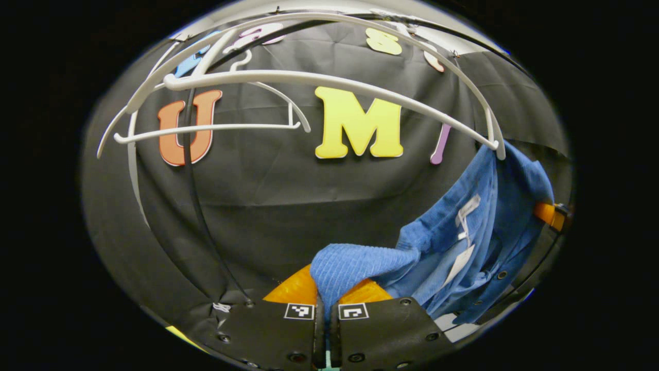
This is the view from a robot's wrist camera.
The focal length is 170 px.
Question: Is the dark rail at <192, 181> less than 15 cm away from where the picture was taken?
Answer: no

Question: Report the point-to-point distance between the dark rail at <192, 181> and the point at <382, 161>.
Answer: approx. 60 cm

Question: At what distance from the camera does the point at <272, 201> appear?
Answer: approx. 53 cm

